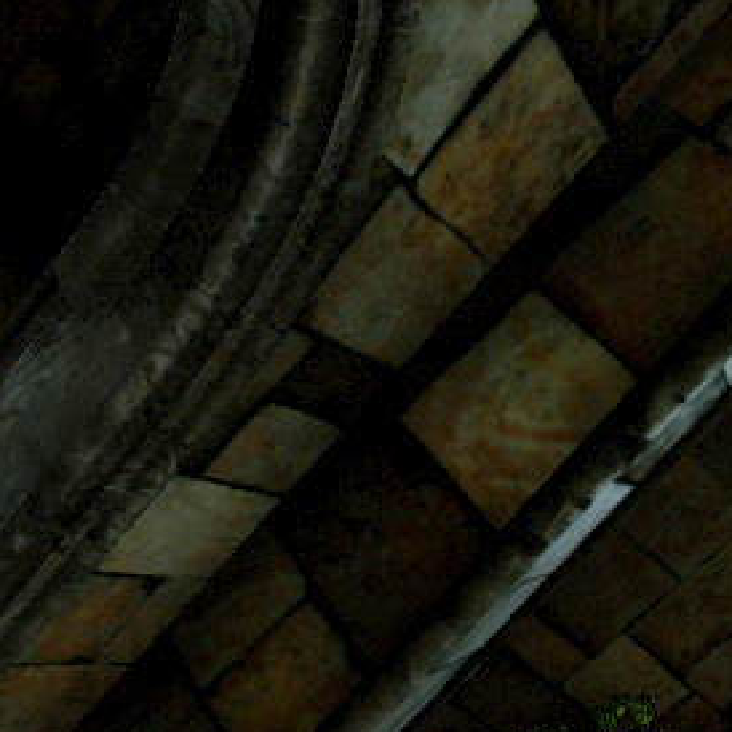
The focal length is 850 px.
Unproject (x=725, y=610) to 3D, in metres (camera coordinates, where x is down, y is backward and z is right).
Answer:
(1.27, -4.81, 1.78)

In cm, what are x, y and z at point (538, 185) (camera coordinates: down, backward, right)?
(-47, -244, 43)

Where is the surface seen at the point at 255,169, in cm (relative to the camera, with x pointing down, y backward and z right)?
(-40, -175, -24)

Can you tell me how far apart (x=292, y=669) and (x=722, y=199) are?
172 centimetres

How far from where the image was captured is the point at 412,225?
7.22 feet

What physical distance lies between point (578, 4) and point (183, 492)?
152cm

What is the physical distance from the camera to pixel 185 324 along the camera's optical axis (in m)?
1.86

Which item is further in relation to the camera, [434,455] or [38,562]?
[434,455]

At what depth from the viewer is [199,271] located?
6.03 feet

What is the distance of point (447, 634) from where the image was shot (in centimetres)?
232

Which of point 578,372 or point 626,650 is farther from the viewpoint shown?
point 626,650

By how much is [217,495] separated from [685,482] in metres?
2.81

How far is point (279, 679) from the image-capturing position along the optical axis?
2570 millimetres

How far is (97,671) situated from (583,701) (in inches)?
119

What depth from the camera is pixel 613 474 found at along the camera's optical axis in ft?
7.47

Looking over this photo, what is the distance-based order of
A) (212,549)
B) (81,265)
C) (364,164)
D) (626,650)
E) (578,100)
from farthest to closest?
1. (626,650)
2. (212,549)
3. (578,100)
4. (81,265)
5. (364,164)

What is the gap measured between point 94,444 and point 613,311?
1.37 meters

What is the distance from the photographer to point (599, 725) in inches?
179

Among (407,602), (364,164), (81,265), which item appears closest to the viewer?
(364,164)

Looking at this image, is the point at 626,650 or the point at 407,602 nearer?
the point at 407,602

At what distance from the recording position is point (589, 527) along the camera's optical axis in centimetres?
289

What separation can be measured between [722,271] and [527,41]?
748 mm

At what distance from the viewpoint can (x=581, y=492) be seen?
226 centimetres
